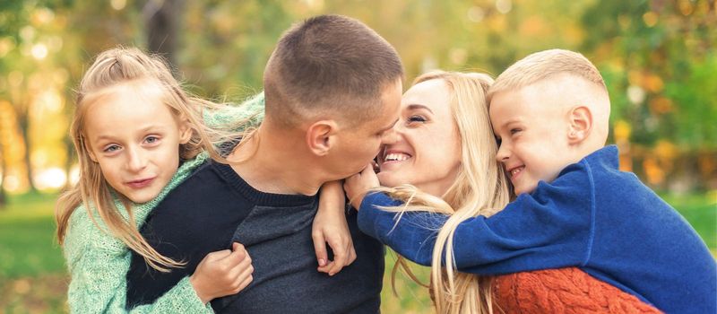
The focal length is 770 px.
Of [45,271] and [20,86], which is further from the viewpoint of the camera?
[20,86]

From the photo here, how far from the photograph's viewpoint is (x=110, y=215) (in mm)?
2705

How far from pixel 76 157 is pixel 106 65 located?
0.40 meters

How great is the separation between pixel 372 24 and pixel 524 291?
16.1m

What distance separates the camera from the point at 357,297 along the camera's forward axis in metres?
2.96

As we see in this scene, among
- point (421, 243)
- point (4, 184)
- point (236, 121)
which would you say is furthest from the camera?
point (4, 184)

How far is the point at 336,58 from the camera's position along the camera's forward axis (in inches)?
102

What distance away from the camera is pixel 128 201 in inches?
109

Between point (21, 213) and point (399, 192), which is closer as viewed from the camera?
point (399, 192)

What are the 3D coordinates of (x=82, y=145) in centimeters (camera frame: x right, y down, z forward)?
(-101, -4, 280)

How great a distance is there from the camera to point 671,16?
598cm

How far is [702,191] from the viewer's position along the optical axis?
28516mm

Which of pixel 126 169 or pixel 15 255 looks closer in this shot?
pixel 126 169

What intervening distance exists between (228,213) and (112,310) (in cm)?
51

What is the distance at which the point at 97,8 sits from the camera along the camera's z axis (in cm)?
1677

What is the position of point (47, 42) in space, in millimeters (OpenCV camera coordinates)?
(-7649, -2807, 18875)

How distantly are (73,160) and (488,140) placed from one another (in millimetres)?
1725

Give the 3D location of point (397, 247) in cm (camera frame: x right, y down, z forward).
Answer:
(14, 31, 267)

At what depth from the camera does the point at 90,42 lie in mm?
20031

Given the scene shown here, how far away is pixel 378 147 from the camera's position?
276 centimetres

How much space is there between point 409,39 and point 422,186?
16.1 m

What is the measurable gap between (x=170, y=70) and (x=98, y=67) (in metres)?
0.43

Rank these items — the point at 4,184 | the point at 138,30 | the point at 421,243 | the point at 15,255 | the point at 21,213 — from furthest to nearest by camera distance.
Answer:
1. the point at 4,184
2. the point at 21,213
3. the point at 15,255
4. the point at 138,30
5. the point at 421,243
